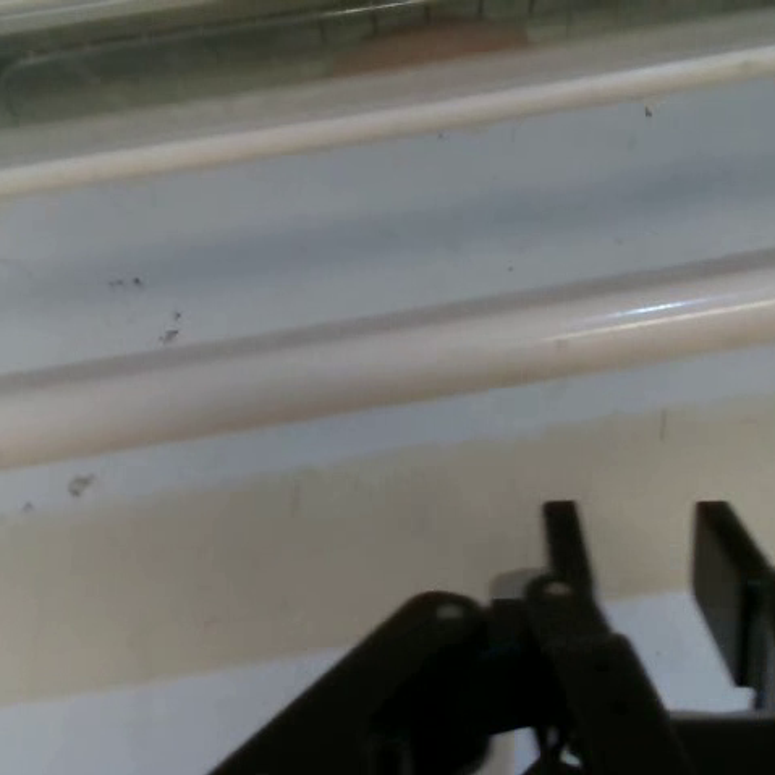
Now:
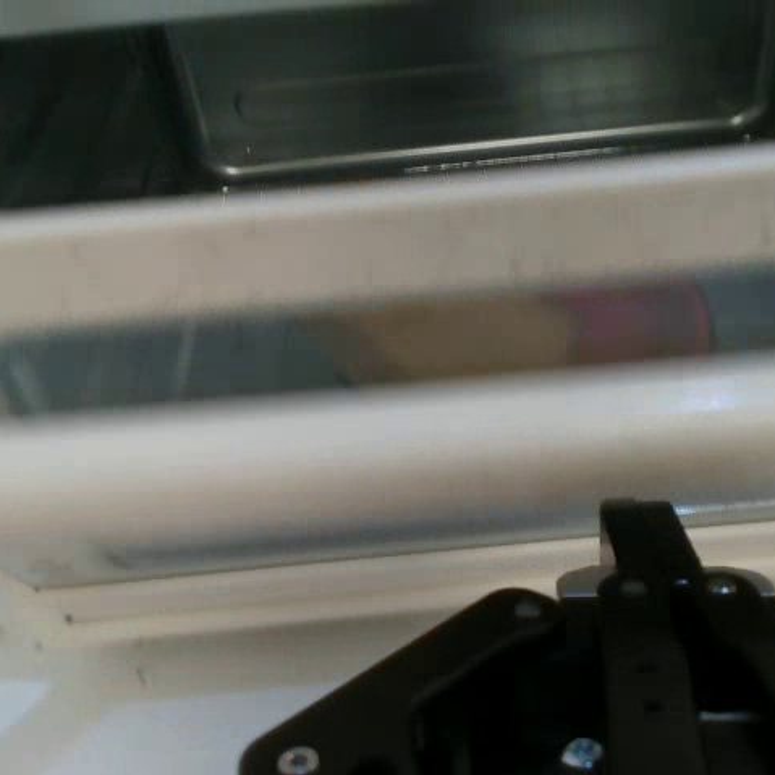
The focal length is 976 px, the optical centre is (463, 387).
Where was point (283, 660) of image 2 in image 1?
[160, 95]
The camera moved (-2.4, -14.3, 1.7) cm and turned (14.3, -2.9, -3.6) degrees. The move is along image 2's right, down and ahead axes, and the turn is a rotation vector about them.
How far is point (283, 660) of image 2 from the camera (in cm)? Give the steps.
In image 1: (160, 95)
Lens distortion: small
Corrected for the turn = (160, 95) rotated by (-14.3, 2.9, 3.6) degrees = (236, 333)
Shift in y = 333 - 660 = -327 px
Pixels from centre = 333 - 387 = -54 px
Depth = (focal length * move down - pixels from centre * move ahead) / shift = (976 * (-14.3) - (-54) * 1.7) / (-327) = (-13956.8 - (-91.8)) / (-327) = -13865 / (-327) = 42.4 cm
